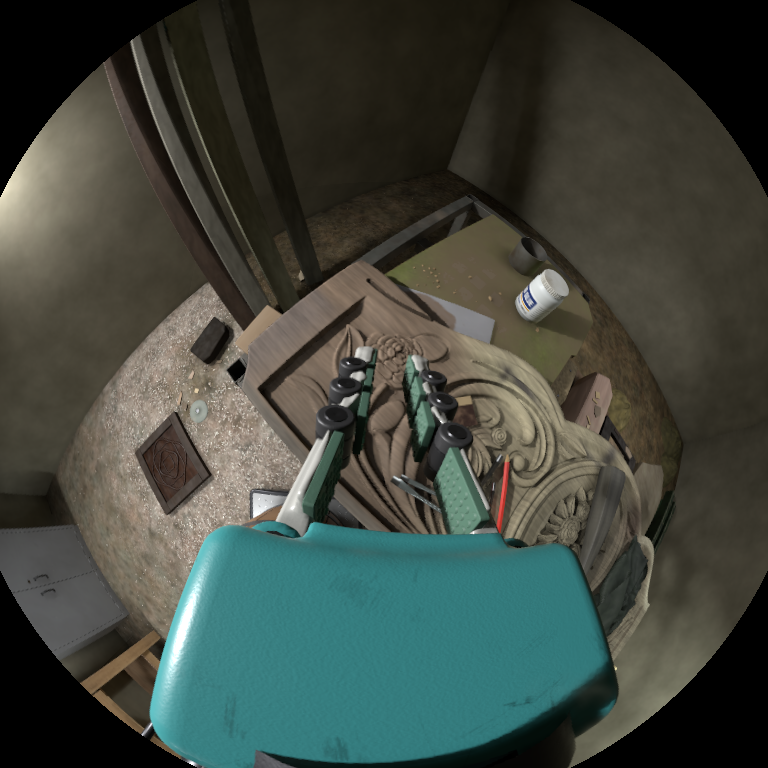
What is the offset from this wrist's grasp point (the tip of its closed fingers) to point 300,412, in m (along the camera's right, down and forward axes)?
(-0.137, 0.047, 0.244)

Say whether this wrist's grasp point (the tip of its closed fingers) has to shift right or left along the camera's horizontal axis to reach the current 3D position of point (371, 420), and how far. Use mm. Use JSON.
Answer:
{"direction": "left", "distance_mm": 23}

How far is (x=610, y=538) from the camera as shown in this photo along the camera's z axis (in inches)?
15.32

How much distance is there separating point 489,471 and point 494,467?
0.041 ft

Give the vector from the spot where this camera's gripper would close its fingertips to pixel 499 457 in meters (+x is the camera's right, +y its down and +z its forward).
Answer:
(0.197, 0.130, 0.255)

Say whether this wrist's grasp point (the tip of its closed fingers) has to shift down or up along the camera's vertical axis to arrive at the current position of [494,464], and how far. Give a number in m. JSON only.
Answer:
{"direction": "down", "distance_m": 0.140}

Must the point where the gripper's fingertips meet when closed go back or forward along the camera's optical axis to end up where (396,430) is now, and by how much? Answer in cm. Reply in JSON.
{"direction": "forward", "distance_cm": 25.5}

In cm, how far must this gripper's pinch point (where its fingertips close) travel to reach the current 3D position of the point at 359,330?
31.8

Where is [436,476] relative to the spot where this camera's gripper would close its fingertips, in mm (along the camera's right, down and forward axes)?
(17, 39, -53)

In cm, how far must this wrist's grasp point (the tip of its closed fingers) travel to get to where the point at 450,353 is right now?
33.5

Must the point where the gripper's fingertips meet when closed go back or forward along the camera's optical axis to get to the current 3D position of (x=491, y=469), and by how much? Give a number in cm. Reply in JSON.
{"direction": "forward", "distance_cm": 24.5}

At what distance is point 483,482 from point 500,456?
5.7 cm

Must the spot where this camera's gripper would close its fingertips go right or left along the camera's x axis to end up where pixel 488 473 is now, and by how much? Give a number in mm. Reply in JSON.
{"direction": "right", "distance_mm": 172}

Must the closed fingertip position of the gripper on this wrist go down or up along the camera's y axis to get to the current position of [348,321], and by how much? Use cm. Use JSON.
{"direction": "up", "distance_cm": 11.1}

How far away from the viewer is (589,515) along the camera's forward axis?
38.7 centimetres

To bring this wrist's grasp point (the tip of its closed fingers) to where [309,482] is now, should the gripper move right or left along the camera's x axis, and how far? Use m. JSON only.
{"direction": "left", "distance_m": 0.024}

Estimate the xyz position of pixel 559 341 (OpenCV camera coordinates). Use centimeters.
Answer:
(45.4, -11.0, 55.3)

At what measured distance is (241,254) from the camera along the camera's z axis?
2.695ft

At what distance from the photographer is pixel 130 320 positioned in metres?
0.960
